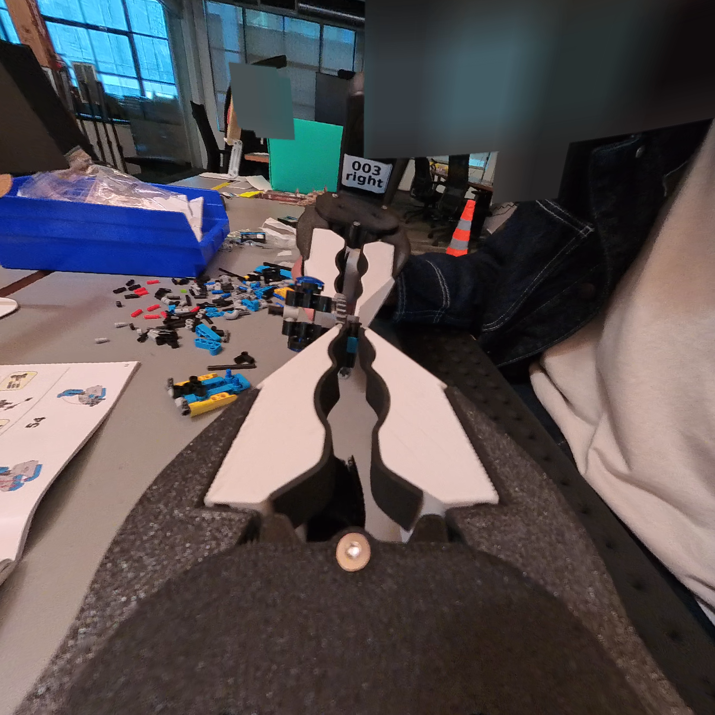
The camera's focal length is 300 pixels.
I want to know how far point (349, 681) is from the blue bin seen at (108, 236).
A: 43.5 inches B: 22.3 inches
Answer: B
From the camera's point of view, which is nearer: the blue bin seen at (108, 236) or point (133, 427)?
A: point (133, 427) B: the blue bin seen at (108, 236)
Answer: A
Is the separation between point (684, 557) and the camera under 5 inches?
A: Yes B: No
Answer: B
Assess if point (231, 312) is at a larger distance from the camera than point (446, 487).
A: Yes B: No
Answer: A
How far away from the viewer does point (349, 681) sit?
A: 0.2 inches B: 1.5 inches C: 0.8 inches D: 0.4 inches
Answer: B
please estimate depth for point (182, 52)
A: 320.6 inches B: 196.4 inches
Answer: B
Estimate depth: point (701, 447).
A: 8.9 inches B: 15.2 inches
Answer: A
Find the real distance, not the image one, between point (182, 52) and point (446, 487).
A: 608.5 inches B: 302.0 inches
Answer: B
